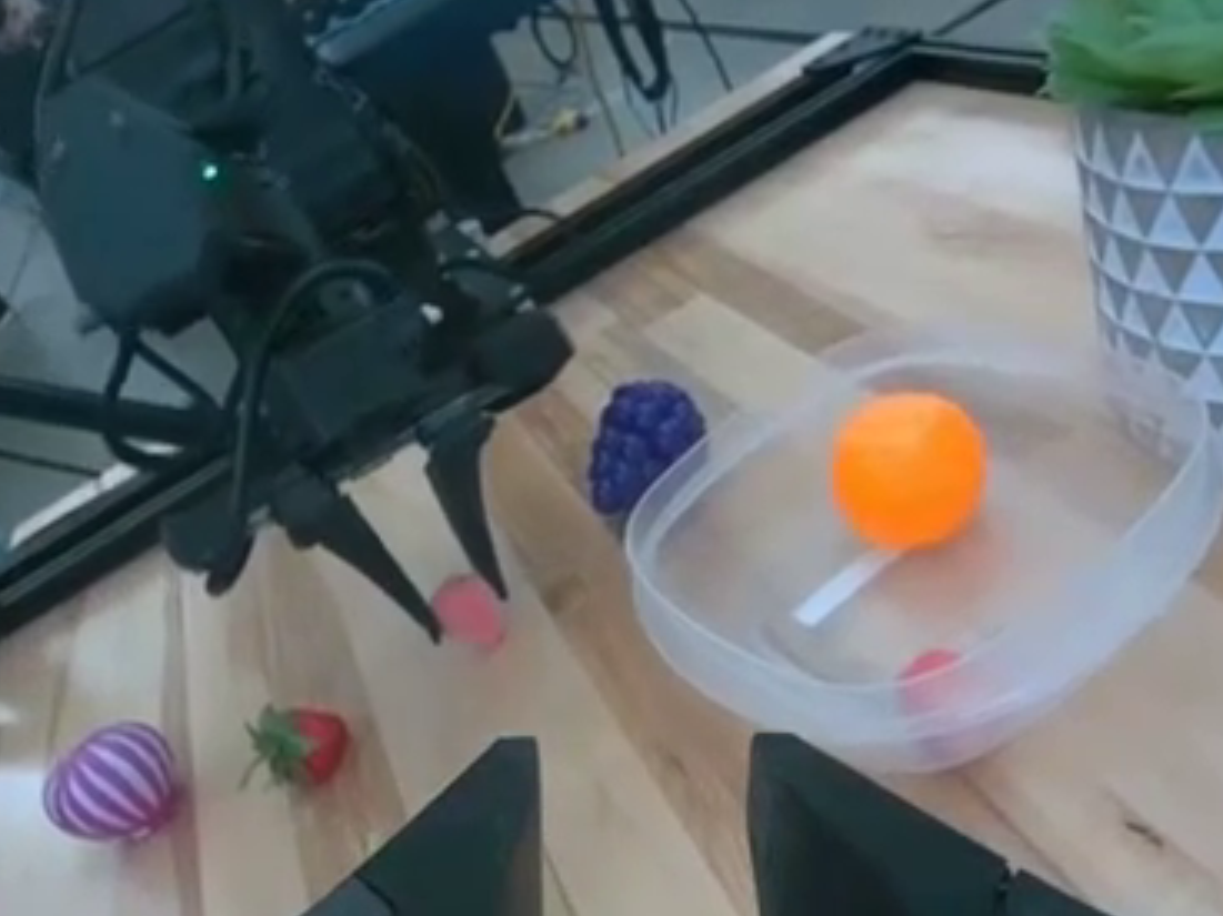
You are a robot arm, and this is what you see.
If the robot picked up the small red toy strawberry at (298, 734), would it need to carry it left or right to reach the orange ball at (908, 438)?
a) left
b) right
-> b) right
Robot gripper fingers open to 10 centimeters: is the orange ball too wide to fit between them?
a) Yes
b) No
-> b) No
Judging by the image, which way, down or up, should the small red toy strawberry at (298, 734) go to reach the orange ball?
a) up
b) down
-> a) up
